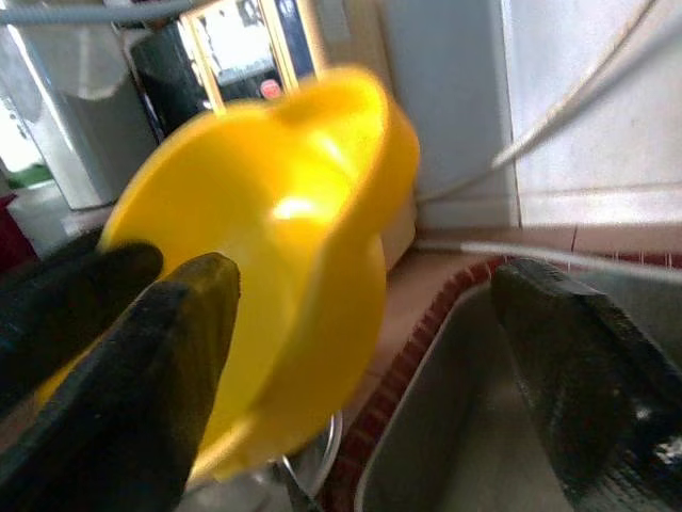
Do you think the spot at pixel [594, 129] or the spot at pixel [52, 189] is closer to the camera? Answer in a sentence. -> The spot at pixel [594, 129] is in front.
Which is further off, the spot at pixel [18, 204] or the spot at pixel [153, 222]? Answer in a sentence. -> It would be the spot at pixel [18, 204].
I need the actual distance from the spot at pixel [457, 202] to the spot at pixel [385, 162], not the on-screen one. Tell me briefly. -> Somewhere around 443 mm.
Judging by depth only, is the spot at pixel [457, 202] nearer to the viewer than the spot at pixel [19, 388]? True or false? -> False
What's the z-distance of the spot at pixel [385, 162] from the camera? Tell me briefly. -> 96 mm.
Estimate how far the spot at pixel [153, 222] lies from the spot at pixel [594, 129] in the physical scene. Answer in a sentence. -> The distance is about 419 mm.
